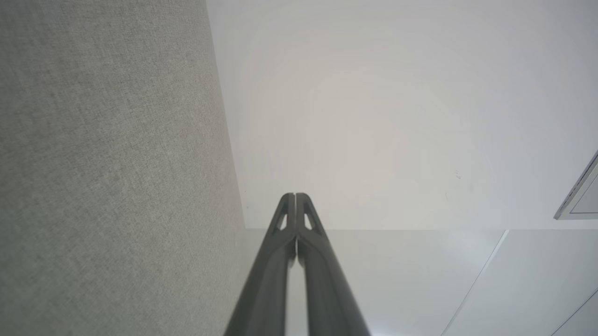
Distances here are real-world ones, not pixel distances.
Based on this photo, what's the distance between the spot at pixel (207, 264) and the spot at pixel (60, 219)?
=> About 0.227 m
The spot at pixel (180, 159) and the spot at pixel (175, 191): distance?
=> About 0.036 m
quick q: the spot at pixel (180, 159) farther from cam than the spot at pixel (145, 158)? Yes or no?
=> Yes
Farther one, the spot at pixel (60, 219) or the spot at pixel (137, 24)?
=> The spot at pixel (137, 24)
